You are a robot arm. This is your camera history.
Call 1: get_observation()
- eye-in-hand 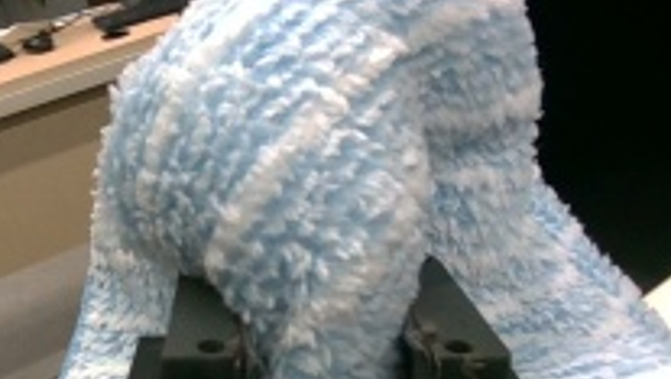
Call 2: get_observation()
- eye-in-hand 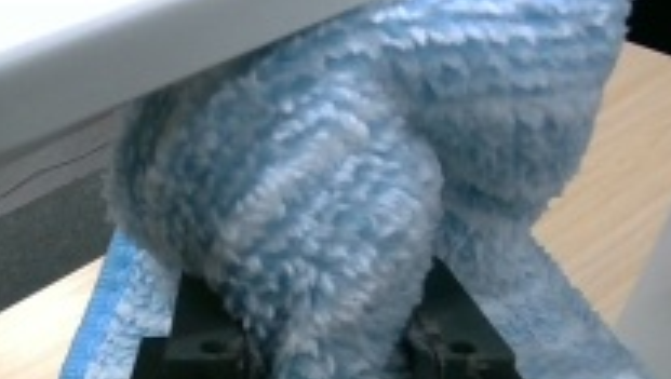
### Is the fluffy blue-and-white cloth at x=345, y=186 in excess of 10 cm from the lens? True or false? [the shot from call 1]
false

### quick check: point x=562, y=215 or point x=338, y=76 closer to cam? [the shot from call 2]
point x=338, y=76

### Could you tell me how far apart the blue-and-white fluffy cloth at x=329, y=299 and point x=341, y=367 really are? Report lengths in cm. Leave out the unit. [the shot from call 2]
0.9

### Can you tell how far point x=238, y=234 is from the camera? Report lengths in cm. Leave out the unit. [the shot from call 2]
8.4

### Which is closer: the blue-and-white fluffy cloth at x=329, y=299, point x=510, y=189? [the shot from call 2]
blue-and-white fluffy cloth at x=329, y=299

